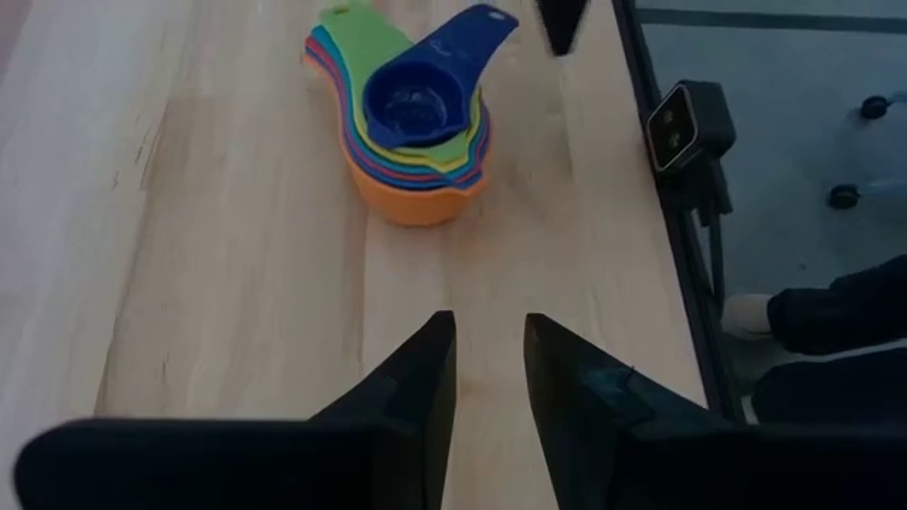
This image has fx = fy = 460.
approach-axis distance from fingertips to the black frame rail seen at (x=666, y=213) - 20.4 centimetres
